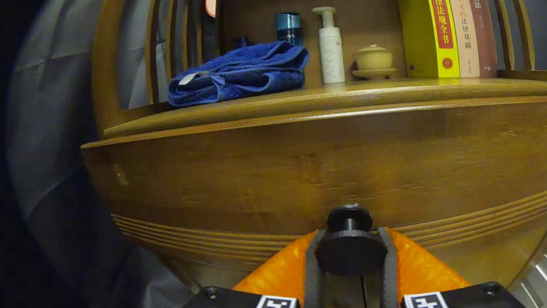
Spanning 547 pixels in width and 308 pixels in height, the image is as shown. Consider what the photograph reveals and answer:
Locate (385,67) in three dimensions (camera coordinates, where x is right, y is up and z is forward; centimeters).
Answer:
(19.7, 18.6, 38.3)

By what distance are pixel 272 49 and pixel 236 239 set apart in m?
0.283

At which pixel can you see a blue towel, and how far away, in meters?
(238, 72), 0.264 meters

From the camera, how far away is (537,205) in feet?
0.336

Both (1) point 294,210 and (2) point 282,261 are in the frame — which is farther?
(1) point 294,210

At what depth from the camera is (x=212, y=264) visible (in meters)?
0.196

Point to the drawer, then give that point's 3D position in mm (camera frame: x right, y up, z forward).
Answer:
(345, 168), at (40, -10, 131)

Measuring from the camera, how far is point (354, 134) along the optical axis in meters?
0.123

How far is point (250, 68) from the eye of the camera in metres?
0.263

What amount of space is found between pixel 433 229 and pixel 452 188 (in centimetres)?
3.8

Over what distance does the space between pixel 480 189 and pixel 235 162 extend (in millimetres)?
164

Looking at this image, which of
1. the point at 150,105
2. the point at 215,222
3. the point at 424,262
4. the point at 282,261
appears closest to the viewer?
the point at 424,262

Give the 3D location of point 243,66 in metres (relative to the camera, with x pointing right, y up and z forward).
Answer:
(-0.044, 0.122, 0.280)

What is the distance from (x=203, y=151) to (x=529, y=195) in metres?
0.248

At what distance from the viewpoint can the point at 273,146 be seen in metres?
0.137

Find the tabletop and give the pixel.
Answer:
[345, 97]

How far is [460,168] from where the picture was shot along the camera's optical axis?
0.372 ft

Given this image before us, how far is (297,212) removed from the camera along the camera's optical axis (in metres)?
0.150

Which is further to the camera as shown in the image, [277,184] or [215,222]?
[215,222]

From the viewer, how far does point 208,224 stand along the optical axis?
176 millimetres
